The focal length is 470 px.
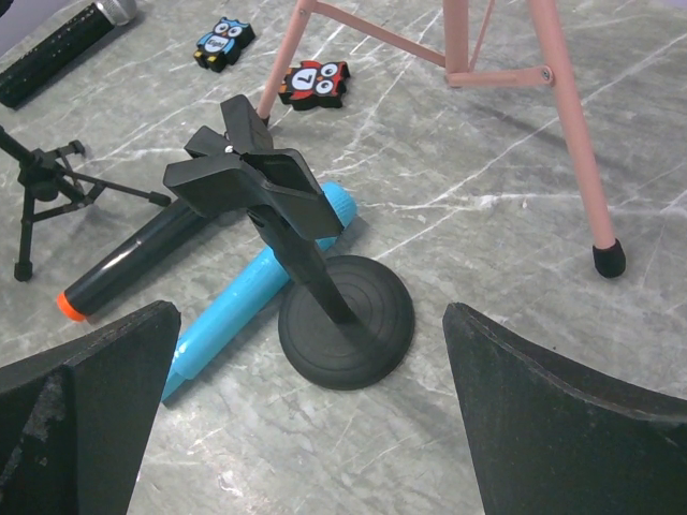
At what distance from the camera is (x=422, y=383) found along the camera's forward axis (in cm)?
34.7

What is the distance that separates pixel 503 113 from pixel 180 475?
0.42 meters

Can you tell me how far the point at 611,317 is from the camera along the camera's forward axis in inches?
13.31

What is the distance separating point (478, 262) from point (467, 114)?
0.15 metres

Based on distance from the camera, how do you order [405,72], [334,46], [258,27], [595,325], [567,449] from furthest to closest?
1. [258,27]
2. [334,46]
3. [405,72]
4. [595,325]
5. [567,449]

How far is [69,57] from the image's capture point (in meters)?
0.62

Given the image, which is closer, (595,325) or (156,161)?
(595,325)

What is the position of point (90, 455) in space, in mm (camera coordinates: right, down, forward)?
(-54, 42, 96)

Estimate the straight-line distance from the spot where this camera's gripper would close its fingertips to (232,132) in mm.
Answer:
85

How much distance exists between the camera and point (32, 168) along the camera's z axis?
424 mm

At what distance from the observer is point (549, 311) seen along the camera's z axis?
350 millimetres

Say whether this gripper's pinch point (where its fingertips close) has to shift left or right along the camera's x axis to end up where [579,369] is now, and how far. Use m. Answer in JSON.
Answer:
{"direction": "right", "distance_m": 0.058}

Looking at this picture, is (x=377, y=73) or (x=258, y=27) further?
(x=258, y=27)

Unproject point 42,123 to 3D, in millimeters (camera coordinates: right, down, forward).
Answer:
(-398, -177, 594)

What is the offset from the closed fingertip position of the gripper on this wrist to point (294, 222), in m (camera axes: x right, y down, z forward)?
(-0.007, -0.031, 0.031)

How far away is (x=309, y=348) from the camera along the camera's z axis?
363 millimetres

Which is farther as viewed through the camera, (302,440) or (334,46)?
(334,46)

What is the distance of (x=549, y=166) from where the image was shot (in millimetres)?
402

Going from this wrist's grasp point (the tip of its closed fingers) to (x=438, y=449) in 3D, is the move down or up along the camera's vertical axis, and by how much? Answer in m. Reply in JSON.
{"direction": "down", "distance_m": 0.115}

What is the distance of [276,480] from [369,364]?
10.9 centimetres

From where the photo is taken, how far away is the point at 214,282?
42.5cm

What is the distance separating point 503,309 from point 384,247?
0.356 feet

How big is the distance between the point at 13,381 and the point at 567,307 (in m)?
0.35

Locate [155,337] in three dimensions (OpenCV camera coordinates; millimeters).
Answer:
(-54, 23, 132)

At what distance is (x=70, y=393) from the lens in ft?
0.29

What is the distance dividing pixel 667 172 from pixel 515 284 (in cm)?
15.3

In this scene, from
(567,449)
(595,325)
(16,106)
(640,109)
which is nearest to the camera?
(567,449)
